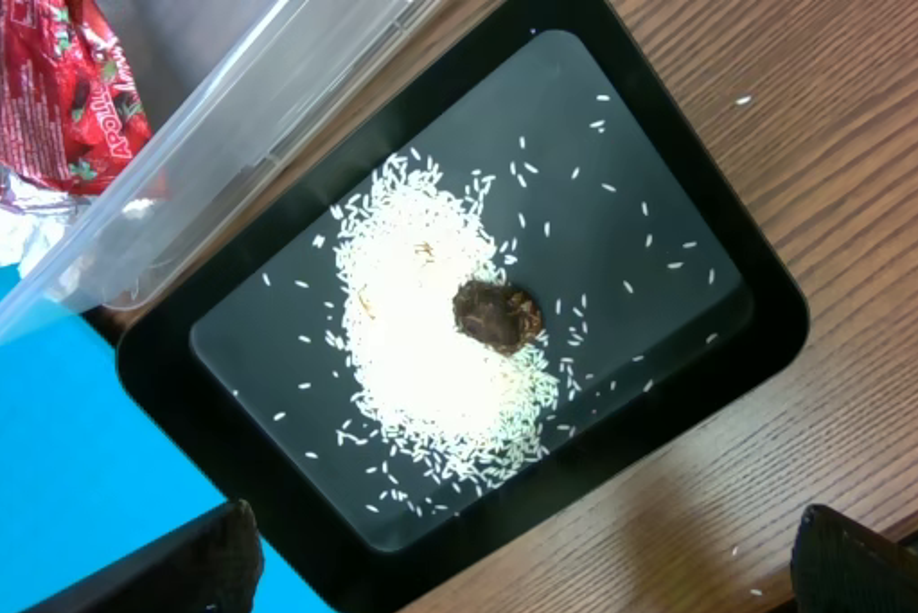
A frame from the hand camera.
the black tray @ (708,270) offset left or right of the gripper: 8.7 cm right.
the black tray @ (708,270) along-axis offset from the jaw tips: 19.1 cm.
